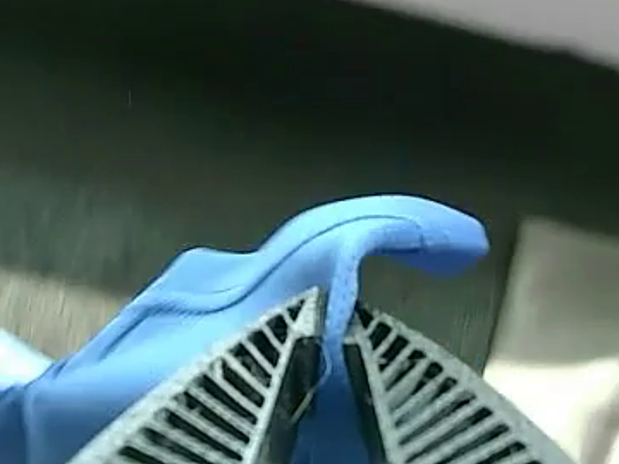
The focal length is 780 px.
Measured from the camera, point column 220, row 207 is 18 inches away.
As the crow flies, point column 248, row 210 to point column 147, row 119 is 3 inches.
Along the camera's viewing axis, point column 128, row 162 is 18 inches out.
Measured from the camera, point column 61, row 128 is 19 inches away.
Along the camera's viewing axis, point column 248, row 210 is 18 inches out.
